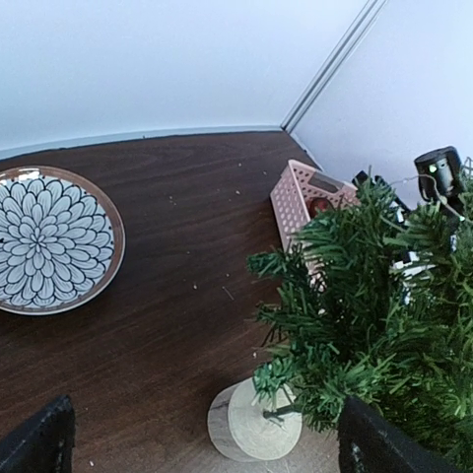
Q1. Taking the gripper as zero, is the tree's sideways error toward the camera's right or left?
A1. Right

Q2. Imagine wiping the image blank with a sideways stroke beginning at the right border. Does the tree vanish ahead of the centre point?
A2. Yes

